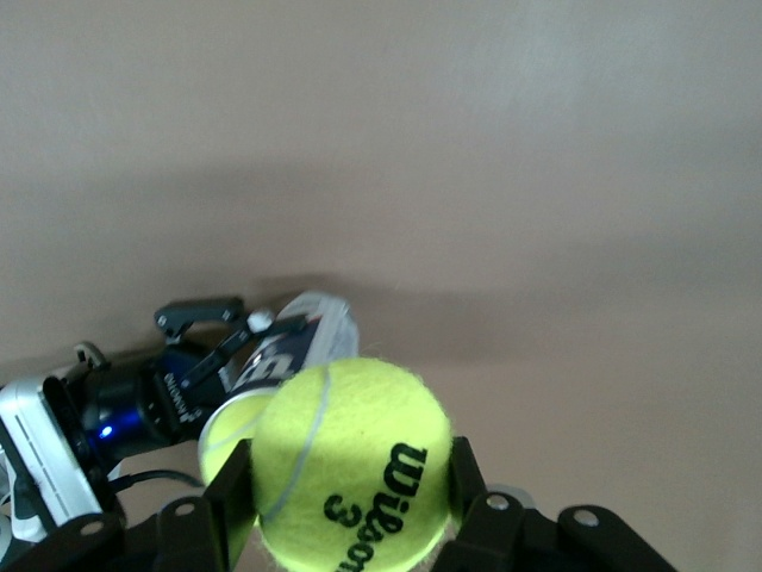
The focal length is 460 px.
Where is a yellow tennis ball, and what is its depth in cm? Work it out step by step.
Location: (353, 440)
Endpoints: (253, 464), (448, 464)
Span in pixels = 448 - 253 = 195 px
Real span ≈ 5.6 cm
Depth = focal length * real span / span in pixels = 460 * 5.6 / 195 = 13.2 cm
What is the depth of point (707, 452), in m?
0.501
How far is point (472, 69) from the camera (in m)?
0.369
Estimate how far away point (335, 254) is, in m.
0.420
